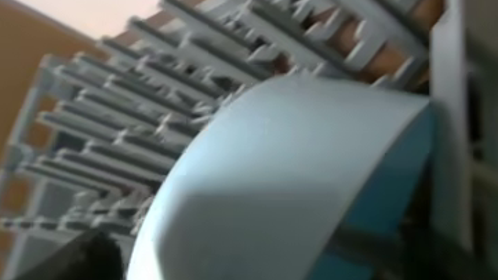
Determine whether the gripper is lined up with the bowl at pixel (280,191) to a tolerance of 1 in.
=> Yes.
